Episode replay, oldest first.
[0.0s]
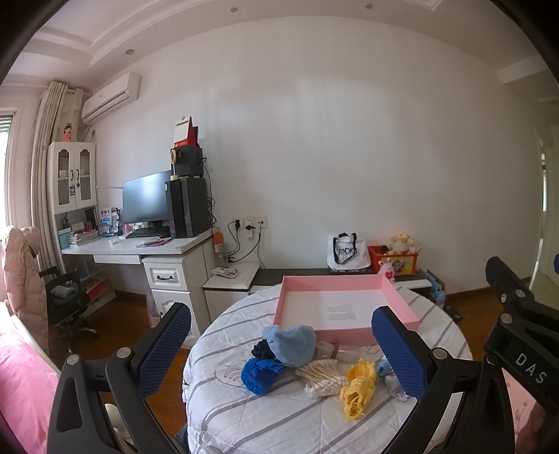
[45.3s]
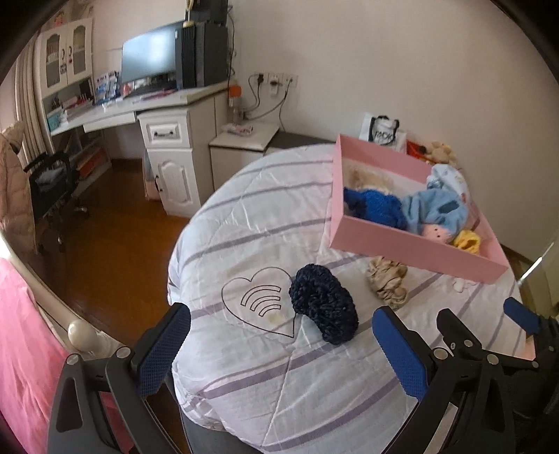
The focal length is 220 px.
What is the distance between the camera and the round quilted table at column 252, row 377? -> 0.20 metres.
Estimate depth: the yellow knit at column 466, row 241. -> 0.28 metres.
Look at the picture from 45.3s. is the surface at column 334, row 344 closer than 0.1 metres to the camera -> No.
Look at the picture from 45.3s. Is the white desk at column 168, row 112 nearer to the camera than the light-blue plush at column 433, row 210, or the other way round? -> The light-blue plush.
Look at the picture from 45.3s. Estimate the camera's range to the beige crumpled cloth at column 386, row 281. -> 0.26 metres.
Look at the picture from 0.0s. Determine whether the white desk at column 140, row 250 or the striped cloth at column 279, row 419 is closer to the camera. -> The striped cloth.
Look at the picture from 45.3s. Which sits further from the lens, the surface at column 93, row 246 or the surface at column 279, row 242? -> The surface at column 93, row 246.
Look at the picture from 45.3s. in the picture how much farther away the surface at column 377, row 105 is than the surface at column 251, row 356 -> 0.91 metres.
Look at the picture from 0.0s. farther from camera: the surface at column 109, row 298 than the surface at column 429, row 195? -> Yes.
